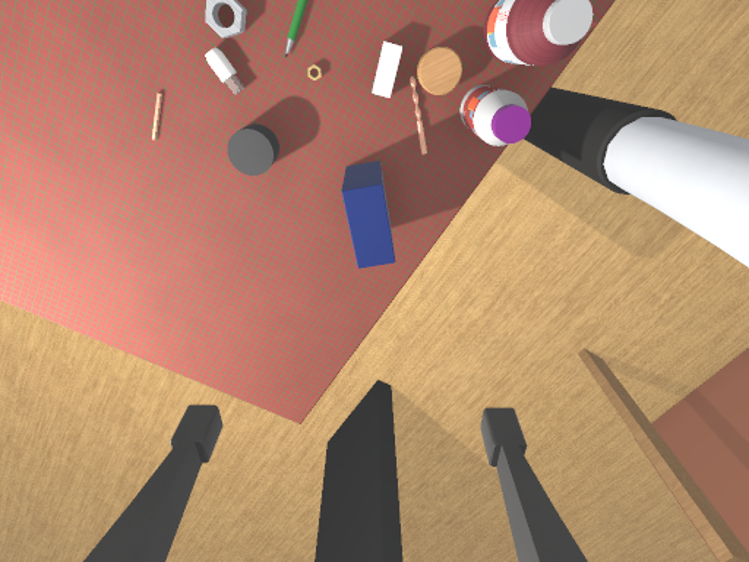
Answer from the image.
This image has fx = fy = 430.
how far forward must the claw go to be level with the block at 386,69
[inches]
14 in
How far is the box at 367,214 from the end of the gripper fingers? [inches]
11 in
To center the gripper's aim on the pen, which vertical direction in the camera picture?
up
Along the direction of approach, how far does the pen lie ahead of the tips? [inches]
15 in
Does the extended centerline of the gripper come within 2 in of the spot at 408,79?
no
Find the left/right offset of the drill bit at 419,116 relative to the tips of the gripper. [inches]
2 in right
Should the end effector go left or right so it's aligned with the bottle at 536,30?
right
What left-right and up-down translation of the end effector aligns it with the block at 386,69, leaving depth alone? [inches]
1 in right, 3 in up
